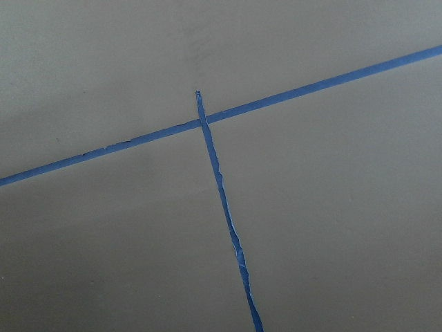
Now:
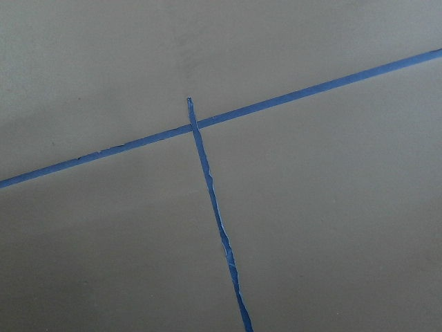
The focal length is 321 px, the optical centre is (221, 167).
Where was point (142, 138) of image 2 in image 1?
[149, 134]
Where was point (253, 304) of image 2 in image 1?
[264, 306]
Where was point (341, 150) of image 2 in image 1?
[358, 146]
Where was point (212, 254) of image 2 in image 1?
[222, 254]
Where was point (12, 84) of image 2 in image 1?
[14, 77]
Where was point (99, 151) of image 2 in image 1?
[104, 147]
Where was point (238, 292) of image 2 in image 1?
[249, 294]
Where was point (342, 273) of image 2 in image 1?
[358, 275]
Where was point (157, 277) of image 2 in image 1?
[165, 277]
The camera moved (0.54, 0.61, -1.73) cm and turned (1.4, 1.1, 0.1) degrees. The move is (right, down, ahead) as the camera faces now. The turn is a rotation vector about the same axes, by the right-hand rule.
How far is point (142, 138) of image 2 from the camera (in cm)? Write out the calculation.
In image 1: (149, 134)
Lens distortion: small
With the camera's turn undone = (149, 134) rotated by (-1.4, -1.1, -0.1) degrees = (143, 142)
Shift in y = 142 - 138 = 4 px, too small to triangulate
Estimated depth ≈ 42.4 cm
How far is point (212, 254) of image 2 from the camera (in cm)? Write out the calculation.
In image 1: (222, 254)
Lens distortion: small
With the camera's turn undone = (222, 254) rotated by (-1.4, -1.1, -0.1) degrees = (216, 262)
Shift in y = 262 - 254 = 8 px, too small to triangulate
Estimated depth ≈ 40.5 cm
